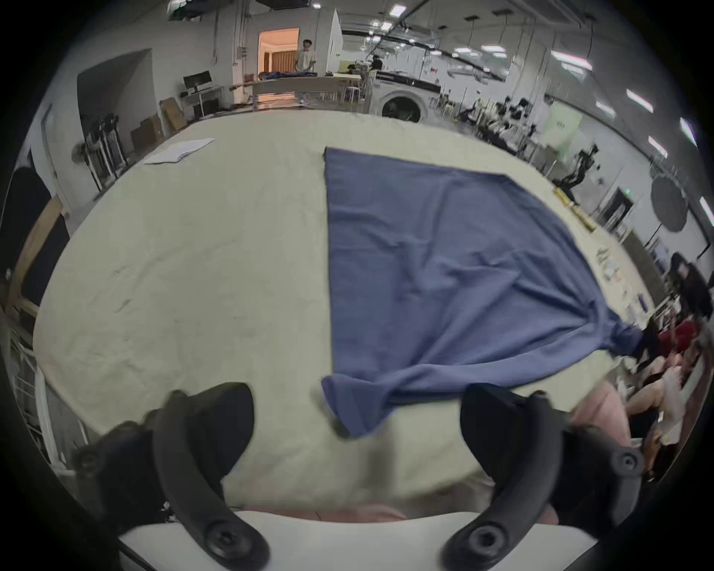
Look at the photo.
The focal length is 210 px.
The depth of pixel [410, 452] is 5.0 inches.
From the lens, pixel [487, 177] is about 16.4 inches away.
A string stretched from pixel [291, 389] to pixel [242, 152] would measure 19.0 inches.
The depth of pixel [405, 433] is 5.4 inches.
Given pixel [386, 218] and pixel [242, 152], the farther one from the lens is pixel [242, 152].
